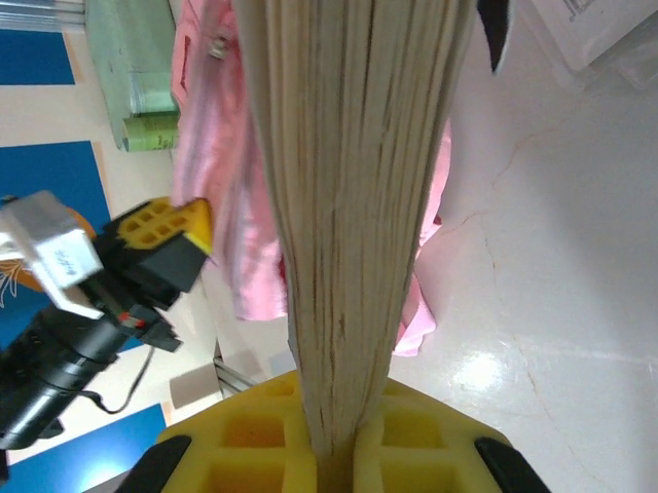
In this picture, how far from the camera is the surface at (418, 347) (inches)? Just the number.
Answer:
13.1
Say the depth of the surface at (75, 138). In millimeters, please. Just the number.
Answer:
760
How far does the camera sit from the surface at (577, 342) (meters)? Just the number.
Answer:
0.224
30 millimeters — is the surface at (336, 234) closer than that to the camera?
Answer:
no
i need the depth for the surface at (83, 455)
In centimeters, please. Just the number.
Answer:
73.1
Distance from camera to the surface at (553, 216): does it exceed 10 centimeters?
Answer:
yes
